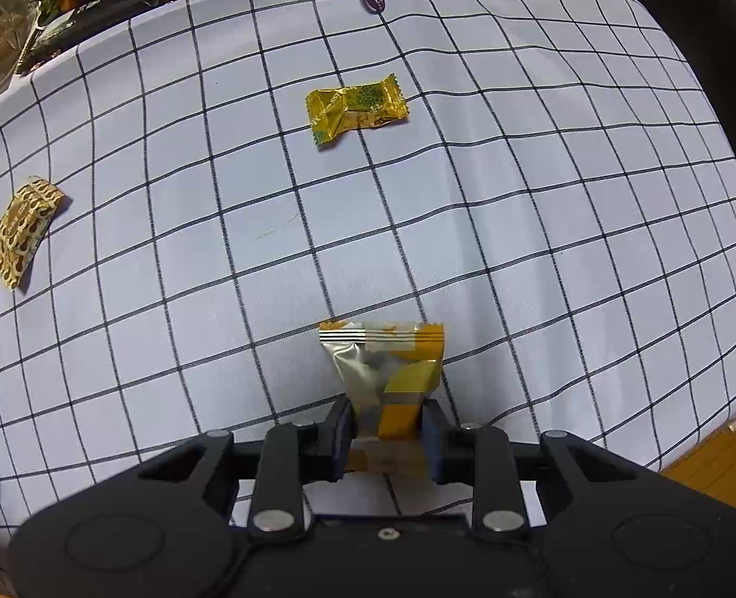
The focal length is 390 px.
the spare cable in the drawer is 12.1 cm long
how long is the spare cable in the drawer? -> 12.1 cm
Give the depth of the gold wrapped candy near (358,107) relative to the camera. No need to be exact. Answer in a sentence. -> The camera sees the gold wrapped candy near (358,107) at a depth of 0.18m.
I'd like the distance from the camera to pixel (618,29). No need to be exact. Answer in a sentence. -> Pixel (618,29) lies at roughly 0.23m from the camera.
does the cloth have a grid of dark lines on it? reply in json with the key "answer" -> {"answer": "yes"}
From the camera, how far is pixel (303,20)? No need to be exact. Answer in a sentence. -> Seen from the camera, pixel (303,20) lies at a depth of 0.21m.
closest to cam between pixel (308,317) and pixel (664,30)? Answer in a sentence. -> When pixel (308,317) and pixel (664,30) are compared by distance to the camera, the closer is pixel (308,317).
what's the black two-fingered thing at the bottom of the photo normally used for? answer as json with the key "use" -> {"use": "gripping and picking up objects"}
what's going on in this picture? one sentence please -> a black gripper is holding a small shiny wrapped packet over a white cloth with a dark grid pattern, with a couple of other gold-coloured wrapped pieces lying around.
